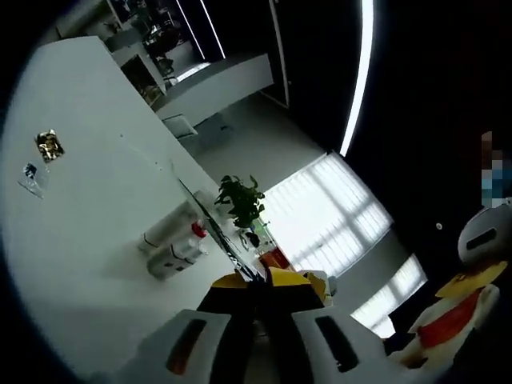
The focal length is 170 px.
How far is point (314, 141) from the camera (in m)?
3.04
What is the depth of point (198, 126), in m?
3.58
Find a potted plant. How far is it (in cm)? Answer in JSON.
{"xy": [240, 200], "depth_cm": 106.1}
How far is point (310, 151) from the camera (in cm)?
296.5
